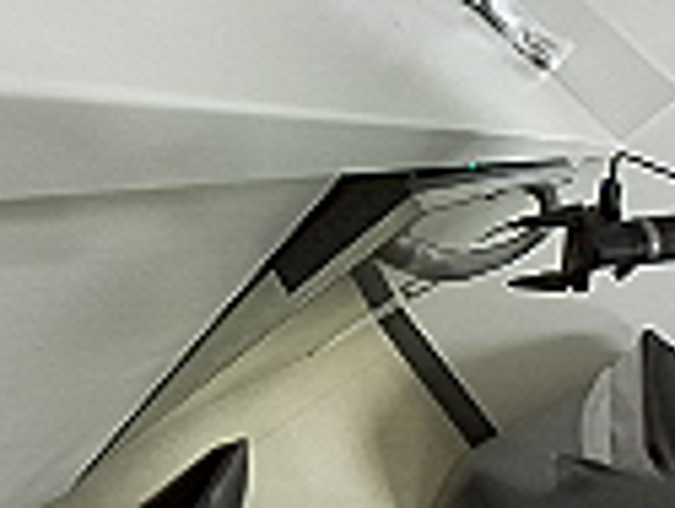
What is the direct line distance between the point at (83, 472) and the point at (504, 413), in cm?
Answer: It comes to 115 cm.
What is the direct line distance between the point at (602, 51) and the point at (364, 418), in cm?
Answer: It comes to 109 cm.
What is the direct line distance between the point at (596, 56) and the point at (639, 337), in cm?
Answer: It comes to 66 cm.
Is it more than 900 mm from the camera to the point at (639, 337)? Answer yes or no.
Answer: Yes
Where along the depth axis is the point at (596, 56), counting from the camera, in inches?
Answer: The point at (596, 56) sits about 46 in away.
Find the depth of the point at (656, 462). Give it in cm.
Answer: I'd estimate 79 cm.
